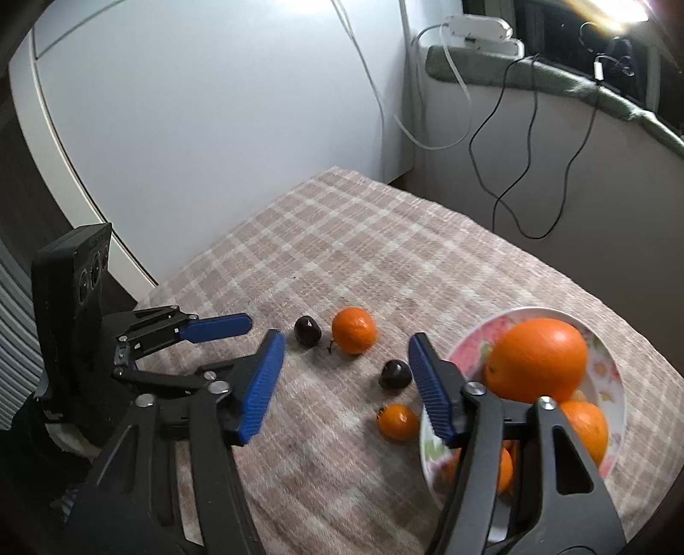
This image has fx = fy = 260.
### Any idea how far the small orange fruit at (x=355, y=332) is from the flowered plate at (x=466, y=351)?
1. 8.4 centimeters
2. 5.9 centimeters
1

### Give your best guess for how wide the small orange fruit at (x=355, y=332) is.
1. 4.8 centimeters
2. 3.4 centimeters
2

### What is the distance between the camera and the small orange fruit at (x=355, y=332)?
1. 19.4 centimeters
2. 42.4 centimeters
1

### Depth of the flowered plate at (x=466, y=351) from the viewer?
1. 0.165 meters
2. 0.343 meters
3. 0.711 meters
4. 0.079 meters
1

